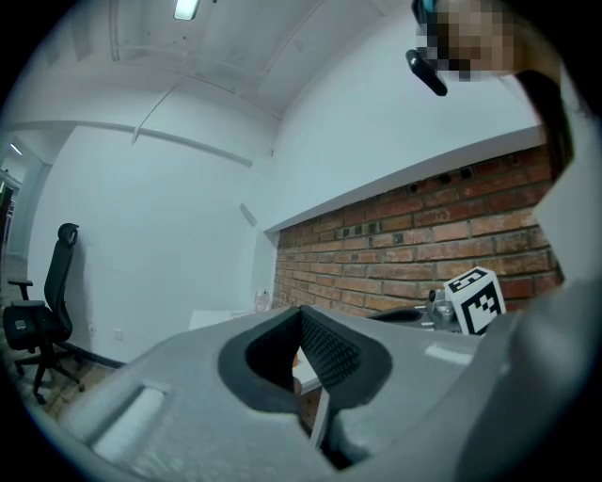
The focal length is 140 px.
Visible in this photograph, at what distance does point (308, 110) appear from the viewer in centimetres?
97.4

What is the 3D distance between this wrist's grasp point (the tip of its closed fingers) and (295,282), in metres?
0.845

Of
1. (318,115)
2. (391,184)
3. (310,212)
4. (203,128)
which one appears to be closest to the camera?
(391,184)

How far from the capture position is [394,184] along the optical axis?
41.8 centimetres

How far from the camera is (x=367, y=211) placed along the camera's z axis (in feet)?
1.914

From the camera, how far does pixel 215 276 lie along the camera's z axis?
1.052 metres

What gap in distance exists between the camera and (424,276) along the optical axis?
0.357 metres

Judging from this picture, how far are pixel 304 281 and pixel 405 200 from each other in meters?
0.681

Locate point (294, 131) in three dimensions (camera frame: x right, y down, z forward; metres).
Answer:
(-0.055, -0.981, 1.107)

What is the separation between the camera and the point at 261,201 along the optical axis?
4.077 ft

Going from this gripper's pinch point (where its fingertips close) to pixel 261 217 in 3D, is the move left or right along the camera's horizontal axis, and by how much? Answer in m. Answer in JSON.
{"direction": "left", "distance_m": 0.361}

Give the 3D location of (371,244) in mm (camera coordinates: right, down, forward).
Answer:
(285, 20, 543)

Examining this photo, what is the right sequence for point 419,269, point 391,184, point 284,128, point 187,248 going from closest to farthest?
point 419,269, point 391,184, point 187,248, point 284,128

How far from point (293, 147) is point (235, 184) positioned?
644mm

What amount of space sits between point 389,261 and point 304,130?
1.086m

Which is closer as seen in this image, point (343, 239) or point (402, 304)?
point (402, 304)

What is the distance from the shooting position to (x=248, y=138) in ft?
4.387

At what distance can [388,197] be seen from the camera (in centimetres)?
51.2

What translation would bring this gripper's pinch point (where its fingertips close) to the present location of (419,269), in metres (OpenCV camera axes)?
(0.374, 0.045, 0.264)

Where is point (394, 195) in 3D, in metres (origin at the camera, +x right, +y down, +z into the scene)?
(0.369, -0.173, 0.488)

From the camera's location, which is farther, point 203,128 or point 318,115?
point 203,128

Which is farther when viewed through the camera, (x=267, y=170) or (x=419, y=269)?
(x=267, y=170)

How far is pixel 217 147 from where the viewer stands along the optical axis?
1.130 metres

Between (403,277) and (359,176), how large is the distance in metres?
0.384

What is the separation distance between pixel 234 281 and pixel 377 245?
3.681 feet

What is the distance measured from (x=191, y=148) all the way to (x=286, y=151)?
3.056 ft

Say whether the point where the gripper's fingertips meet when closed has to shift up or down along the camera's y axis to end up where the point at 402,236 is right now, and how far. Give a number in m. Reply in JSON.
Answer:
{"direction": "up", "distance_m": 0.062}
